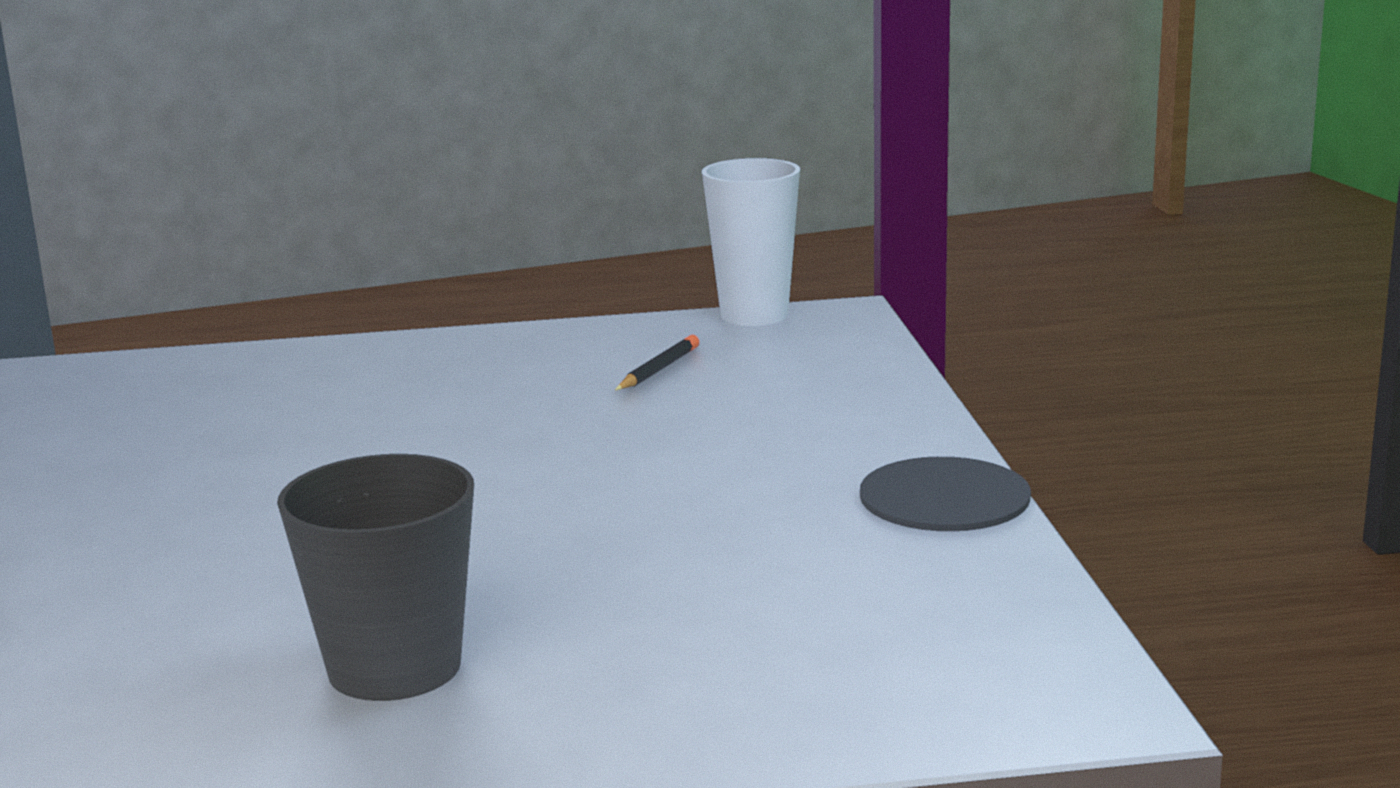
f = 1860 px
Of the spot at (454, 508) and the coaster seen at (945, 493), the lower depth value goes to the spot at (454, 508).
The distance from the camera to the pencil seen at (659, 362) is 1.20 metres.
The z-distance from the camera to the cup seen at (386, 574) is 0.79 metres.
